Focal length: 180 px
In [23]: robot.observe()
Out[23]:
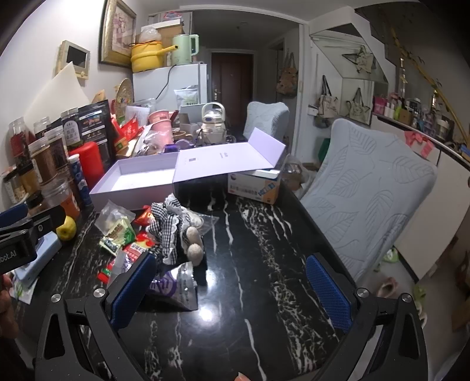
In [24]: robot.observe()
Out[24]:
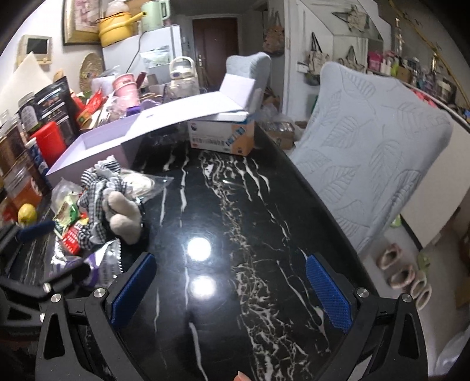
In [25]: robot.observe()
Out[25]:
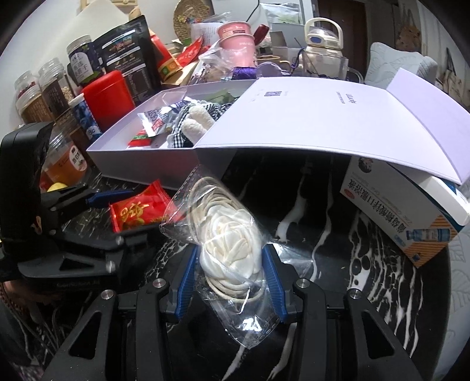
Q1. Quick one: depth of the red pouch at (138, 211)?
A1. Relative to the camera, the red pouch at (138, 211) sits at a depth of 14.2 centimetres.

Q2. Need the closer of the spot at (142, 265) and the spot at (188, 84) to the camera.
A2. Between the spot at (142, 265) and the spot at (188, 84), the lens is nearest to the spot at (142, 265).

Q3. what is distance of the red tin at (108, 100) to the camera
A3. From where the picture was taken, the red tin at (108, 100) is about 24.8 centimetres away.

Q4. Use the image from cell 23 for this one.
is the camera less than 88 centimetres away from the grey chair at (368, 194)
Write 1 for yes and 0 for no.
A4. 1

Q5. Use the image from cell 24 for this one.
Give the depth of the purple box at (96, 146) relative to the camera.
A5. From the lens, the purple box at (96, 146) is about 41.7 centimetres away.

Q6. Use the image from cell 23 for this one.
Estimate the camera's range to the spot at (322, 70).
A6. The z-distance from the camera to the spot at (322, 70) is 163.7 centimetres.

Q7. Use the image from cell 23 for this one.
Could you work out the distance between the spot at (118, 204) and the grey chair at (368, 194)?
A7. The segment joining the spot at (118, 204) and the grey chair at (368, 194) has a length of 68.1 centimetres.

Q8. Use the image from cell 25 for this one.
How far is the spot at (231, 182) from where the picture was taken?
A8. Judging by eye, the spot at (231, 182) is 19.1 centimetres from the camera.

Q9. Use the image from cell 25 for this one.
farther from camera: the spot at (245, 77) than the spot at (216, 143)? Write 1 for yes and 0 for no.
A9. 1

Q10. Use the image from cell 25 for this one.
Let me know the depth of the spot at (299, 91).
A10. The camera is separated from the spot at (299, 91) by 17.9 centimetres.

